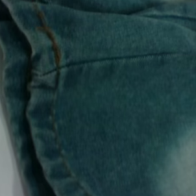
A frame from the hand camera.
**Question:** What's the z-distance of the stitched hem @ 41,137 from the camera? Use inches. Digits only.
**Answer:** 7.5

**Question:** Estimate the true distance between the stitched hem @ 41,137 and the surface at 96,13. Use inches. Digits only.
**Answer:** 2.9

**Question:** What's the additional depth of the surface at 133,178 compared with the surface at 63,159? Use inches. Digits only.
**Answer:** 1.2

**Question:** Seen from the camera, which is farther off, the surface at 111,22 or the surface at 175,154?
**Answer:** surface at 175,154

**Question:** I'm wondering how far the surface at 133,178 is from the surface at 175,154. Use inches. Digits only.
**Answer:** 1.7

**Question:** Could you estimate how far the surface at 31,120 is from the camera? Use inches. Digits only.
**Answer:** 7.4

